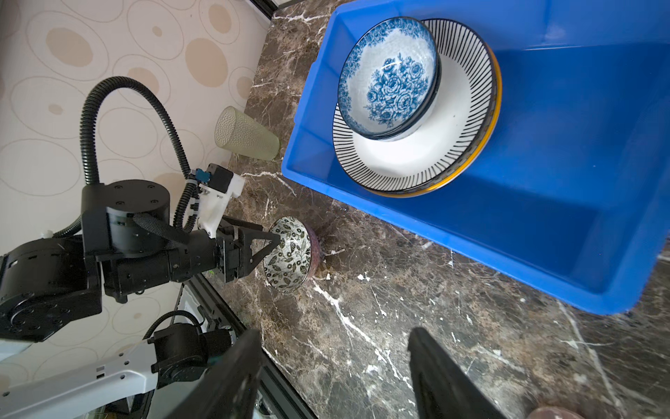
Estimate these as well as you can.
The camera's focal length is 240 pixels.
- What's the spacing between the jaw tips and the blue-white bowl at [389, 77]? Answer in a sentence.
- The straight-line distance between the gripper tips and the blue-white bowl at [389, 77] is 300 millimetres.
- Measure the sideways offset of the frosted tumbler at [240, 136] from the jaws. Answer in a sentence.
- To be in line with the frosted tumbler at [240, 136], the fingertips should slide 177 millimetres to the left.
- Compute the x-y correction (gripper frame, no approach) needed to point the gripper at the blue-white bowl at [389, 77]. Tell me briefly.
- Go 74 millimetres to the right and 91 millimetres up.
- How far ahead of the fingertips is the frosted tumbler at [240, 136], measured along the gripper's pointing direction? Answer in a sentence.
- The forward offset of the frosted tumbler at [240, 136] from the gripper's fingertips along the gripper's axis is 402 millimetres.
